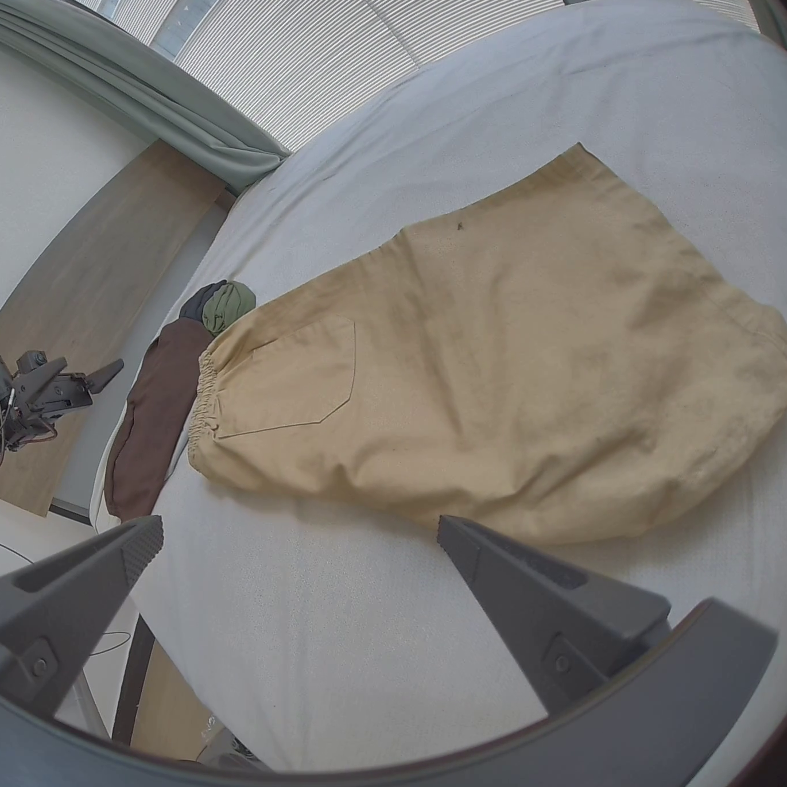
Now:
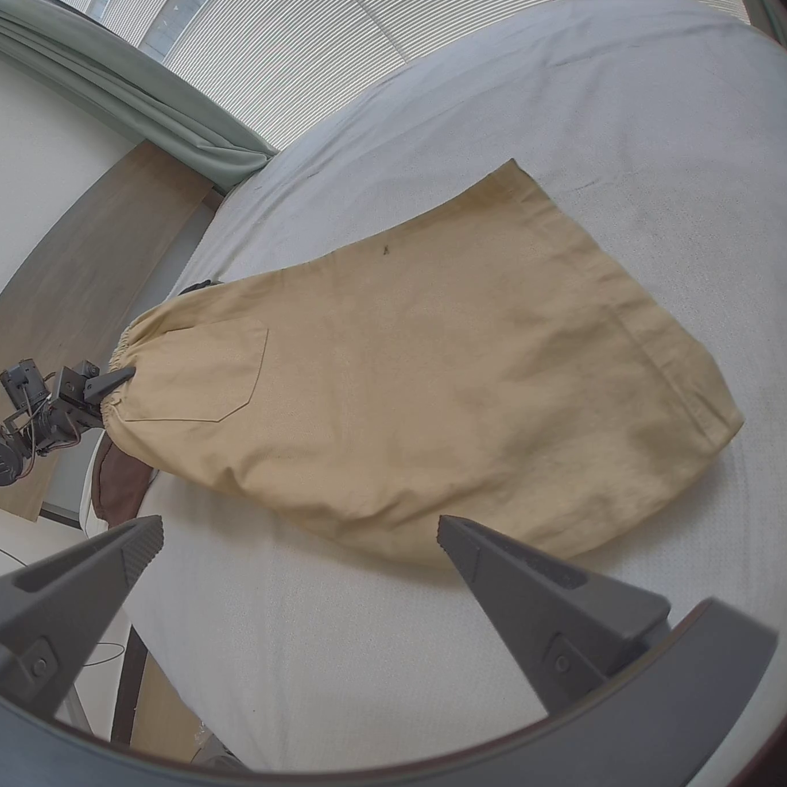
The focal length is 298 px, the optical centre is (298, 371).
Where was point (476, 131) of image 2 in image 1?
[495, 138]
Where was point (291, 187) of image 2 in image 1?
[308, 188]
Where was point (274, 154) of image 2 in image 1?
[287, 155]
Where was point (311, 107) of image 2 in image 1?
[324, 108]
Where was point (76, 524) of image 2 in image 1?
[86, 520]
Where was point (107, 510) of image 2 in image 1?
[120, 506]
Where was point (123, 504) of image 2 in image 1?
[138, 500]
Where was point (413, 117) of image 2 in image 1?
[431, 122]
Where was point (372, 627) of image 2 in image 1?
[401, 617]
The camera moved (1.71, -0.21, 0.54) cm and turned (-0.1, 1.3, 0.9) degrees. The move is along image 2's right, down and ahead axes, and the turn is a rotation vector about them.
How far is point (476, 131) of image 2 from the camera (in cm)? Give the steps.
Same point in image 1: (495, 138)
Lens distortion: too large to triangulate
Depth by eye: about 25.7 cm
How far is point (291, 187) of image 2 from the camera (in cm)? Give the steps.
Same point in image 1: (308, 188)
Lens distortion: too large to triangulate
Depth by eye: about 60.7 cm
